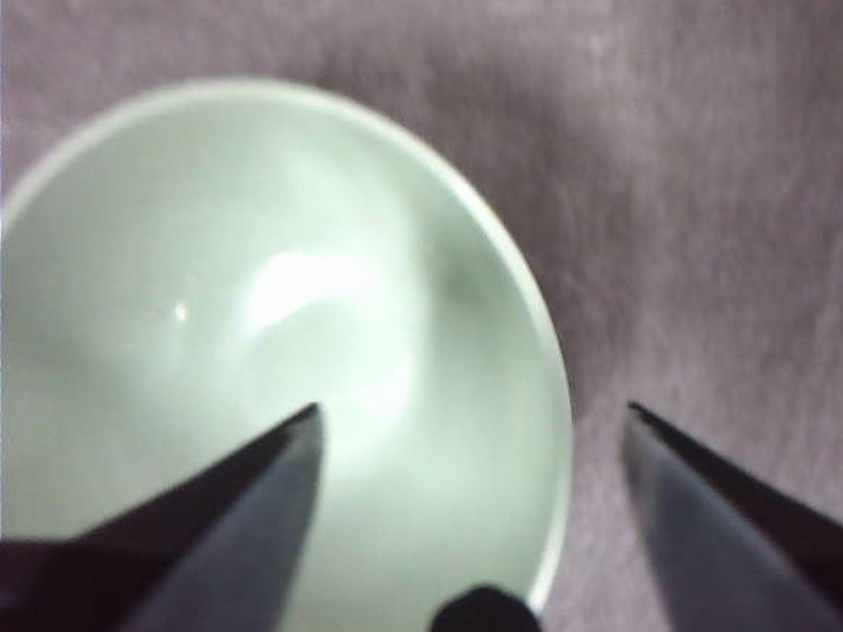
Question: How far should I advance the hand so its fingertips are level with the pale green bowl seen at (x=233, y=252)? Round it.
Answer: Looks like 6 centimeters.

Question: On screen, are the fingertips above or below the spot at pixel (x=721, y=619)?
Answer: The fingertips appear above the spot at pixel (x=721, y=619) in the shot.

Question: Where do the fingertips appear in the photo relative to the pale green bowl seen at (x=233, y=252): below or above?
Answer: The fingertips appear below the pale green bowl seen at (x=233, y=252) in the photo.

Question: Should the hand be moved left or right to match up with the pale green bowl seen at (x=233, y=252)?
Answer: My answer: left.

